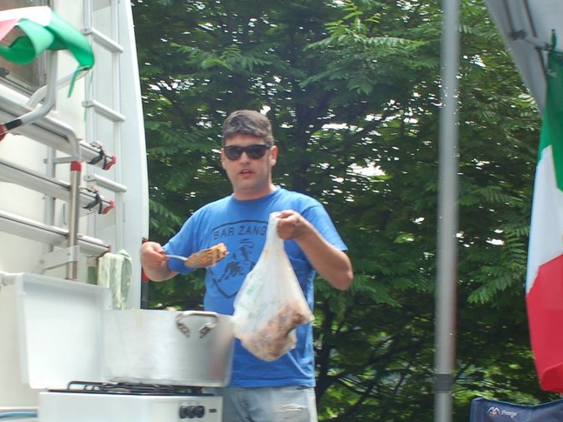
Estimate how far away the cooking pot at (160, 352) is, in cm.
298.4
